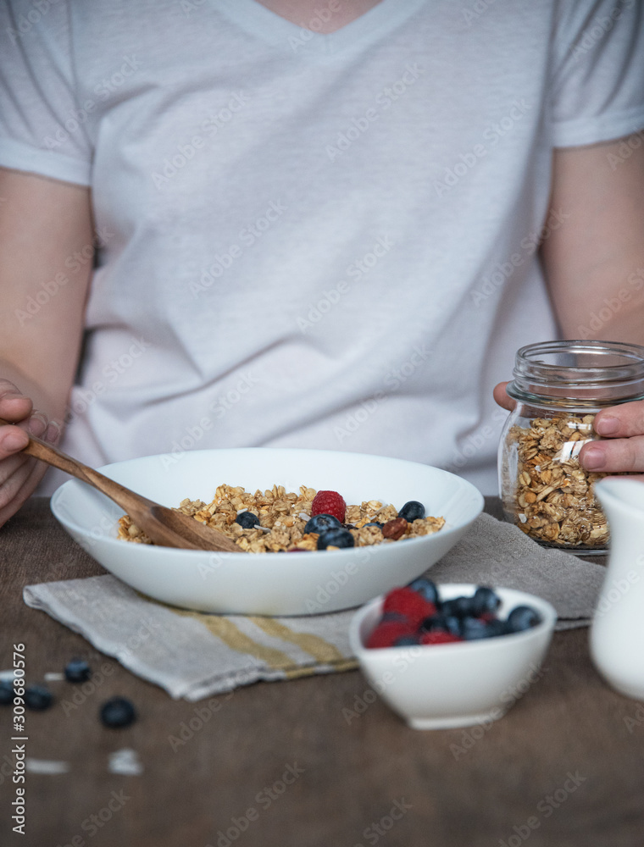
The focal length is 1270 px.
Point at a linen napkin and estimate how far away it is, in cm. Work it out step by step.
Pixel: (302, 637)
Edges: (27, 603), (603, 573)
Apparent size = sqrt((603 - 27)^2 + (603 - 573)^2) = 577 px
Actual size ≈ 31.8 cm
Distance = focal length * actual size / apparent size = 1270 * 31.8 / 577 = 70.0 cm
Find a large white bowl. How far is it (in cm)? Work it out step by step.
Pixel: (269, 570)
Edges: (72, 533), (479, 512)
Apparent size = sqrt((479 - 72)^2 + (533 - 512)^2) = 408 px
Actual size ≈ 22.9 cm
Distance = focal length * actual size / apparent size = 1270 * 22.9 / 408 = 71.3 cm
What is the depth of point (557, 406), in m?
0.840
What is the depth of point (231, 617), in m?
0.708
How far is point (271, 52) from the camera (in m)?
1.022
